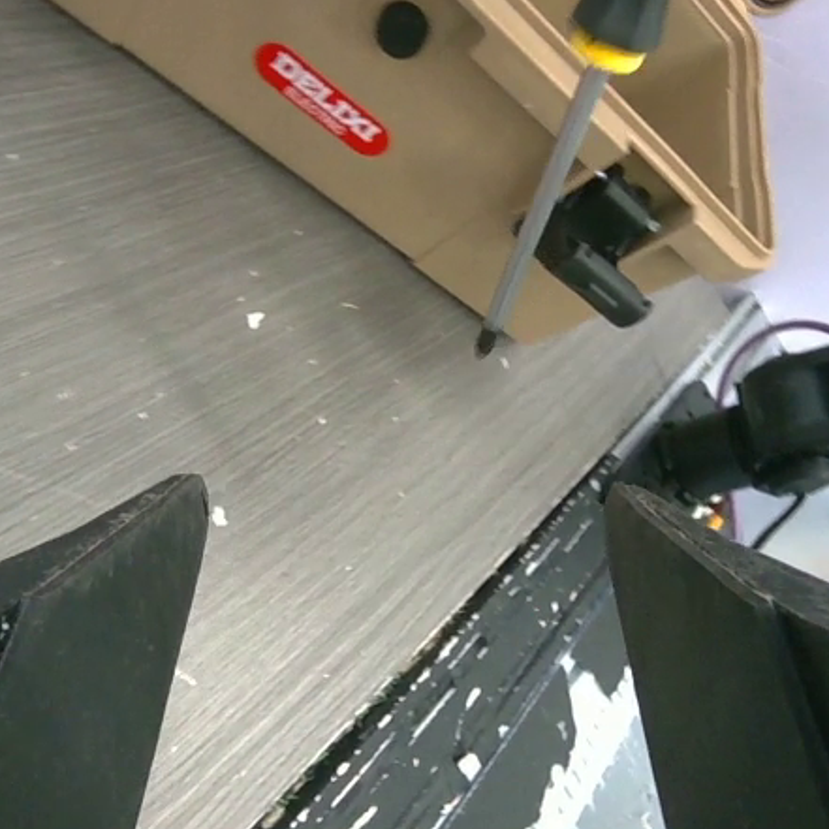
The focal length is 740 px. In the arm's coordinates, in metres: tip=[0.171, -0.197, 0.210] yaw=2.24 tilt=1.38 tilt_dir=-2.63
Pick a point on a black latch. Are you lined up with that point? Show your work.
Black latch: pixel (594, 226)
Spot straight below the gripper: (104, 618)
Gap right in the picture ≈ 0.157 m
Gap up in the picture ≈ 0.184 m
Picture right, in the arm's axes = (cos(yaw), sin(yaw)) = (cos(2.24), sin(2.24)) = (-0.620, 0.784)
Picture up, in the arm's axes = (-sin(yaw), cos(yaw)) = (-0.784, -0.620)
Move = gap right · picture right + gap up · picture up = 0.157 · (-0.620, 0.784) + 0.184 · (-0.784, -0.620) = (-0.242, 0.009) m
New position = tip + move = (0.171, -0.197) + (-0.242, 0.009) = (-0.071, -0.188) m
Distance to move = √((-0.242)² + 0.009²) = 0.242 m
Lined up (within 0.02 m)? 0.242 ≥ 0.02, so no
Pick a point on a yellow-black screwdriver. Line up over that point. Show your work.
Yellow-black screwdriver: pixel (621, 15)
Spot straight below the gripper: (104, 618)
Gap right in the picture ≈ 0.013 m
Gap up in the picture ≈ 0.094 m
Picture right, in the arm's axes = (cos(yaw), sin(yaw)) = (cos(2.24), sin(2.24)) = (-0.620, 0.784)
Picture up, in the arm's axes = (-sin(yaw), cos(yaw)) = (-0.784, -0.620)
Move = gap right · picture right + gap up · picture up = 0.013 · (-0.620, 0.784) + 0.094 · (-0.784, -0.620) = (-0.082, -0.048) m
New position = tip + move = (0.171, -0.197) + (-0.082, -0.048) = (0.089, -0.245) m
Distance to move = √((-0.082)² + (-0.048)²) = 0.095 m
Already lined up (within 0.02 m)? 0.095 ≥ 0.02, so no
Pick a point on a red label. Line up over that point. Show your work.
Red label: pixel (277, 62)
Spot straight below the gripper: (104, 618)
Gap right in the picture ≈ 0.014 m
Gap up in the picture ≈ 0.254 m
Picture right, in the arm's axes = (cos(yaw), sin(yaw)) = (cos(2.24), sin(2.24)) = (-0.620, 0.784)
Picture up, in the arm's axes = (-sin(yaw), cos(yaw)) = (-0.784, -0.620)
Move = gap right · picture right + gap up · picture up = 0.014 · (-0.620, 0.784) + 0.254 · (-0.784, -0.620) = (-0.208, -0.147) m
New position = tip + move = (0.171, -0.197) + (-0.208, -0.147) = (-0.037, -0.344) m
Distance to move = √((-0.208)² + (-0.147)²) = 0.255 m
Already lined up (within 0.02 m)? 0.255 ≥ 0.02, so no
